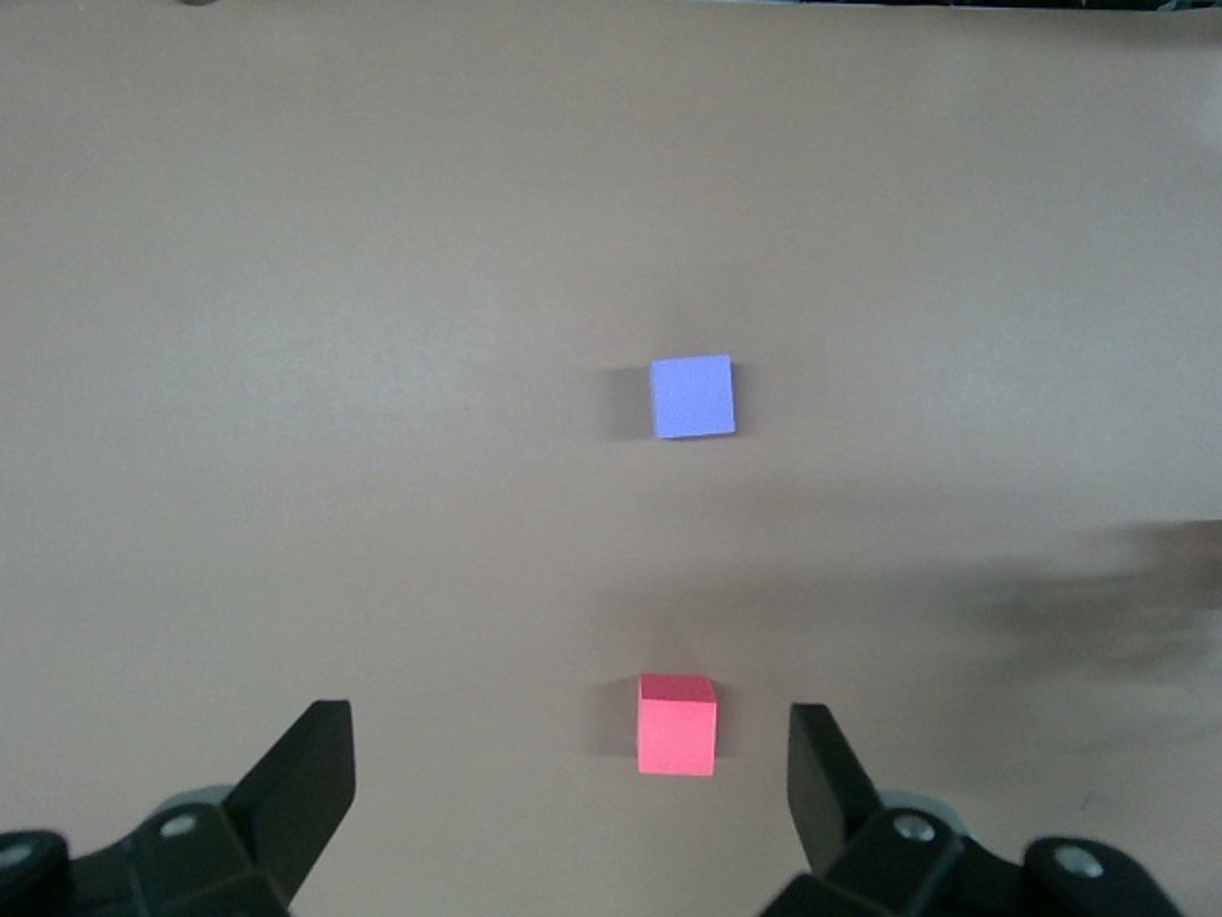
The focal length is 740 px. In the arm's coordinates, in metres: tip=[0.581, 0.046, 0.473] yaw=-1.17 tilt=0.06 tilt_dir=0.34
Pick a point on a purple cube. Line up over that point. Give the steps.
Purple cube: at (692, 396)
Spot straight below the gripper: (604, 525)
Error right in the image ≈ 0.071 m
Error up in the image ≈ 0.106 m
Image right, in the arm's axes = (cos(yaw), sin(yaw)) = (cos(-1.17), sin(-1.17)) = (0.390, -0.921)
Image up, in the arm's axes = (-sin(yaw), cos(yaw)) = (0.921, 0.390)
Move = error right · image right + error up · image up = 0.071 · (0.390, -0.921) + 0.106 · (0.921, 0.390) = (0.125, -0.024) m
Target = tip + move = (0.581, 0.046) + (0.125, -0.024) = (0.706, 0.022) m
Length of the move = √(0.125² + (-0.024)²) = 0.127 m
Lined up already (within 0.02 m)? 0.127 ≥ 0.02, so no
